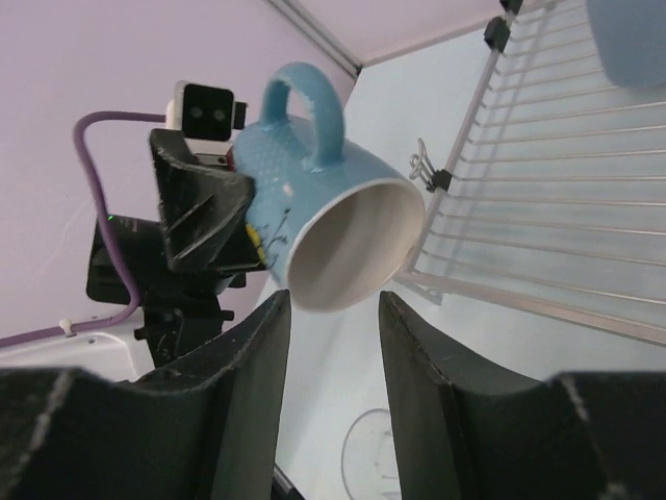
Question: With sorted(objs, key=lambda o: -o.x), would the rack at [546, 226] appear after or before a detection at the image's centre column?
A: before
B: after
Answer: A

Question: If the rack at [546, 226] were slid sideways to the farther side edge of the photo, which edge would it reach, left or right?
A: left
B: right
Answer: A

